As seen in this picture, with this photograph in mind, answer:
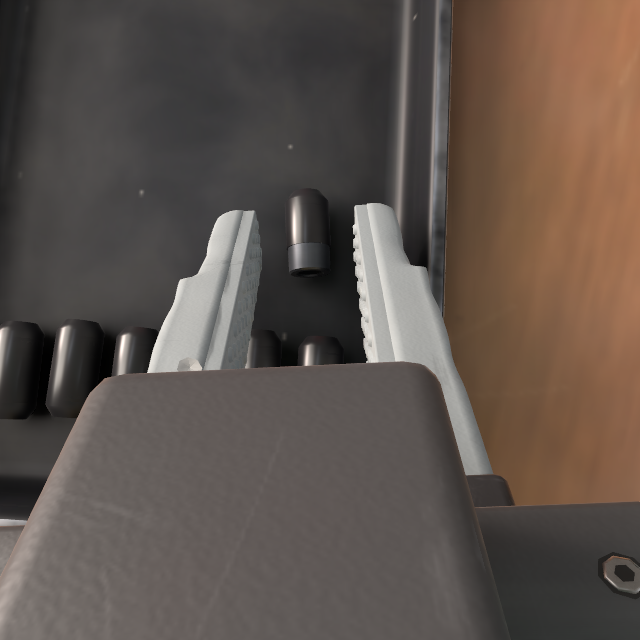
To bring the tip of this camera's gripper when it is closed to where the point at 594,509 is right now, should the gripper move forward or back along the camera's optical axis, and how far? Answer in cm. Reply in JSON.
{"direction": "back", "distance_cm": 10.4}

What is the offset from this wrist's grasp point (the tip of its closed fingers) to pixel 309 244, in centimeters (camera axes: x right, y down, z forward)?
(0.1, 0.2, 0.5)

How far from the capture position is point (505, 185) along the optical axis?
189mm

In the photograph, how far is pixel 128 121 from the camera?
0.633 feet

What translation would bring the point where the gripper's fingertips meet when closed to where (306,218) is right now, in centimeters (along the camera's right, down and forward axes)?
(0.0, -0.6, 0.6)

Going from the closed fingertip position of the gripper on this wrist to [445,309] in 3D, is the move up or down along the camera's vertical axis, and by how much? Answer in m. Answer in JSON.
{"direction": "down", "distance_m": 0.021}

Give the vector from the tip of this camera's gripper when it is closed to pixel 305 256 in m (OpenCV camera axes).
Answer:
(-0.001, 0.006, 0.005)

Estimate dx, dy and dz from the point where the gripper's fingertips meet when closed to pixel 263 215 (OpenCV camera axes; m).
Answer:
(-0.015, -0.009, 0.020)

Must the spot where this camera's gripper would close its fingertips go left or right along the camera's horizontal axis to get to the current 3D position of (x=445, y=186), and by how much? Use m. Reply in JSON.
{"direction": "right", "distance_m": 0.039}

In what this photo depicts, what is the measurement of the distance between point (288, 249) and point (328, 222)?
1.5 centimetres

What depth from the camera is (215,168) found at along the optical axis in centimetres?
19.0

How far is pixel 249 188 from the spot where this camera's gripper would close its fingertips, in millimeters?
34

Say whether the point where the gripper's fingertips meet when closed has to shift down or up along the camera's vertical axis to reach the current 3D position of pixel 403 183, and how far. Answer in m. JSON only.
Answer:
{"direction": "up", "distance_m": 0.019}

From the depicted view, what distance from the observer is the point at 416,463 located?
4.1 centimetres

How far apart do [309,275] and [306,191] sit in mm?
26

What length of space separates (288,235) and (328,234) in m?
0.01

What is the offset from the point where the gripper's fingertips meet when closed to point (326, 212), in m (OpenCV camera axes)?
(0.006, -0.008, 0.010)

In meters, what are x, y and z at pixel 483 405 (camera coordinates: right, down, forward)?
(0.051, 0.027, 0.180)

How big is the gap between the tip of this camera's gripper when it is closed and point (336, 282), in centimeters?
2.3

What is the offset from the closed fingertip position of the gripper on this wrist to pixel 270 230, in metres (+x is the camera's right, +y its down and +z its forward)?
(-0.012, -0.004, 0.020)
